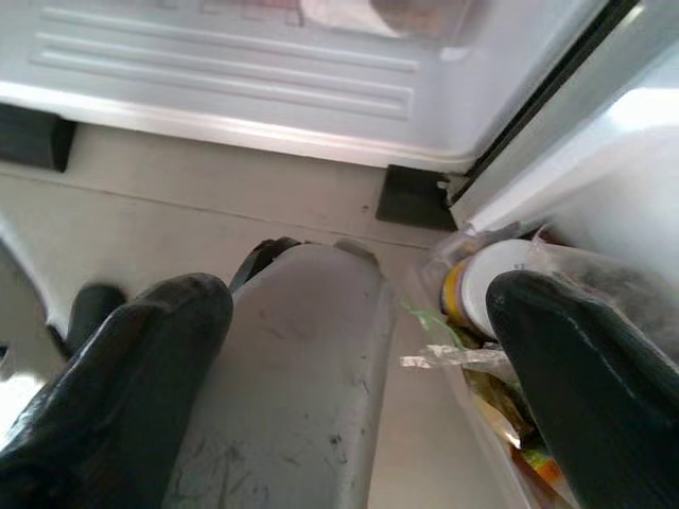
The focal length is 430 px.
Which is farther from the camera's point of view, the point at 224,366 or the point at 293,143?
the point at 293,143

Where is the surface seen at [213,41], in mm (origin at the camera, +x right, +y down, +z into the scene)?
(-135, -223, 456)

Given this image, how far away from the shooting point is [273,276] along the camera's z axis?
13.8 centimetres

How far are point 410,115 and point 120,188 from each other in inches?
14.57

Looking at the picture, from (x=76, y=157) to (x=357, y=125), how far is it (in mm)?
375

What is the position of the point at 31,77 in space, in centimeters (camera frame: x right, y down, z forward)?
(-34.1, -19.1, 47.2)

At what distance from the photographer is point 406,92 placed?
439 millimetres

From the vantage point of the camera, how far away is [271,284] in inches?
5.19

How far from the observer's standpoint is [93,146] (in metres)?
0.552

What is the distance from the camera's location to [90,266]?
0.536 metres

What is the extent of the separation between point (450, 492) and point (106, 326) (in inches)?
19.98

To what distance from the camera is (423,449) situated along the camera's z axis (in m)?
0.484

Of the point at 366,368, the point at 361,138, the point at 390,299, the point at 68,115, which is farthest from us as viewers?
the point at 68,115

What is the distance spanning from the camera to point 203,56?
1.496 ft

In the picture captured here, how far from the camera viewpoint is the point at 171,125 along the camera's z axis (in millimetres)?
493

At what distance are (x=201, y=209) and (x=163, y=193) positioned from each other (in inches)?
2.08

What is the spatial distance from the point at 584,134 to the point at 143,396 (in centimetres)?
18.2

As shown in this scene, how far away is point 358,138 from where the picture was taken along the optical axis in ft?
1.458

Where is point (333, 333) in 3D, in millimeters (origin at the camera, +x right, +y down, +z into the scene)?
(-2, 23, 119)

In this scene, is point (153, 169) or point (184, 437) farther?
point (153, 169)

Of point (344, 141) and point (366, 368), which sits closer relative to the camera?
point (366, 368)

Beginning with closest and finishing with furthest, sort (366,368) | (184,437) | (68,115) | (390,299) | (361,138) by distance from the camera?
(184,437) → (366,368) → (390,299) → (361,138) → (68,115)

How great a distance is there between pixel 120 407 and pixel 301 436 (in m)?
0.041
